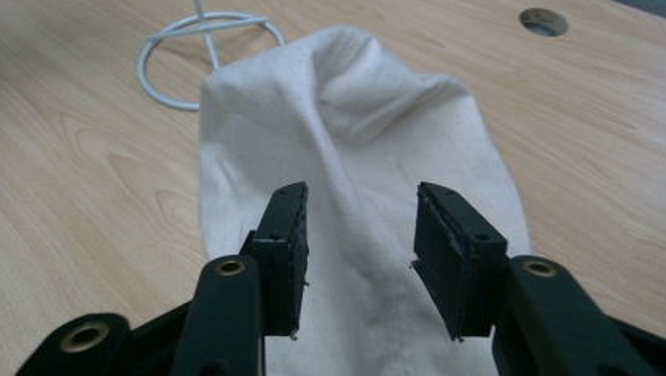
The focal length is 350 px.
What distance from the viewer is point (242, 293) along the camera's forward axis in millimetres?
61

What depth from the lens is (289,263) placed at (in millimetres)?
75

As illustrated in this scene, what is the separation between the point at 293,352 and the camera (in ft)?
0.621

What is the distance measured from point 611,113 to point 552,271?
12.08 inches

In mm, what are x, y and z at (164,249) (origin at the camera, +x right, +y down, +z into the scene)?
(-110, 40, 226)

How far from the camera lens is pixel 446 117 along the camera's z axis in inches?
9.56

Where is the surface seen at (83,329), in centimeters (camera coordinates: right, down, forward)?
(-4.1, 2.3, 5.6)

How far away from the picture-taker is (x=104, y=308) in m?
0.205

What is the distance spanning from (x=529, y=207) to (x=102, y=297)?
287 mm

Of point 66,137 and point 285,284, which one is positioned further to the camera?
point 66,137

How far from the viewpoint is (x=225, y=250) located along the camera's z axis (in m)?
0.216

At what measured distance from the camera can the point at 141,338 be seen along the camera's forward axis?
0.198 feet

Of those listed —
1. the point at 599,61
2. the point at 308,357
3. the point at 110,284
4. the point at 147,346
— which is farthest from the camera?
the point at 599,61

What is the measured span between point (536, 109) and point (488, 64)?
0.062m

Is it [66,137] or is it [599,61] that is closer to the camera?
[66,137]

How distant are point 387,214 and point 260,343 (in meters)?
0.179

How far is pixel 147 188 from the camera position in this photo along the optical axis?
0.819 feet

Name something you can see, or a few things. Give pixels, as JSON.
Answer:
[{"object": "cloth bag", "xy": [354, 141]}]
